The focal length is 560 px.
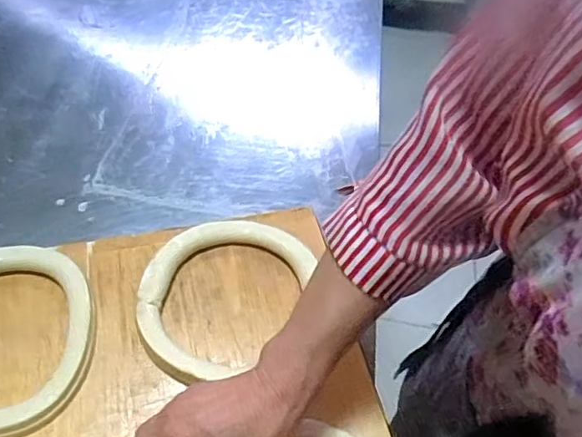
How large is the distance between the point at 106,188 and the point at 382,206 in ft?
1.174

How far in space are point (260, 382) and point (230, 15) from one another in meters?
0.615

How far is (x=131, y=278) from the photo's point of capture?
0.534 m

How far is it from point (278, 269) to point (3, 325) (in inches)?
10.36

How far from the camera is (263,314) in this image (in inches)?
20.40

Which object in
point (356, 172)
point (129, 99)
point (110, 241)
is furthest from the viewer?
point (129, 99)

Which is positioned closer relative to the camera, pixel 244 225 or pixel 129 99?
pixel 244 225

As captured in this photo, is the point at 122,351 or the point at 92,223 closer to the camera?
the point at 122,351

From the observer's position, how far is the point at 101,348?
488mm

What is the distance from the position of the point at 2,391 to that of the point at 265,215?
29.8cm

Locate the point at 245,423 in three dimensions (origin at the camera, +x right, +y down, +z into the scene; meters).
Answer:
(-0.031, 0.133, 0.368)

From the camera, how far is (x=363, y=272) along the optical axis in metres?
0.370

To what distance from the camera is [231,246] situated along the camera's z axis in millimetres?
559

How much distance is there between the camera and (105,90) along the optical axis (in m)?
0.717

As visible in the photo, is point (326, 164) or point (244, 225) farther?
point (326, 164)

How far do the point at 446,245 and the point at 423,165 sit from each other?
55 mm

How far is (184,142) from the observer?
658mm

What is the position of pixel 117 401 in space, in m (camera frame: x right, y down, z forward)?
(-0.146, 0.153, 0.458)

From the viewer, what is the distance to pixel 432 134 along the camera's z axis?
1.156 feet

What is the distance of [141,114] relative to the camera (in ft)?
2.253

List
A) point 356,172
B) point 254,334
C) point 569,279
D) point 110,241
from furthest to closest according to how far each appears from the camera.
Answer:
point 356,172
point 110,241
point 254,334
point 569,279

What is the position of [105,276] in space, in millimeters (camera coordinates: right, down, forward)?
(-184, 57, 537)
